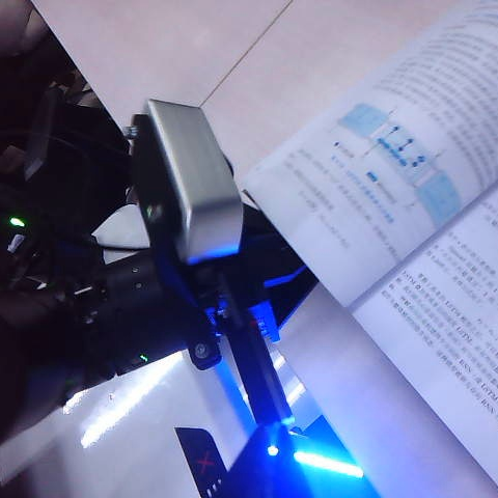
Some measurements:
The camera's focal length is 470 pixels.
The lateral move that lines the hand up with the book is 9.6 cm to the right.
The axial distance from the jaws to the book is 20.3 cm.
